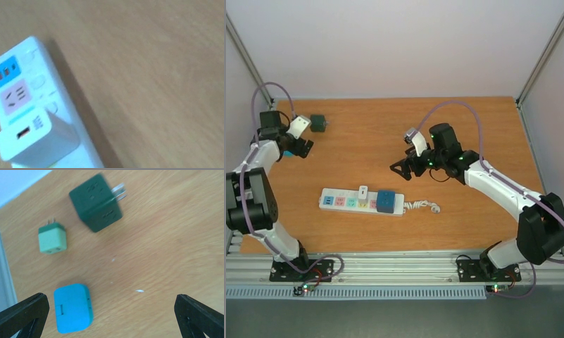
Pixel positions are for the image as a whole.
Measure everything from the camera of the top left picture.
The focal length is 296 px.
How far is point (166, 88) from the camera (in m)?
0.315
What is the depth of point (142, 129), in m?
0.301
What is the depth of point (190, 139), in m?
0.282
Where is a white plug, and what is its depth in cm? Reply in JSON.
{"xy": [36, 136], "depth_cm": 23.7}
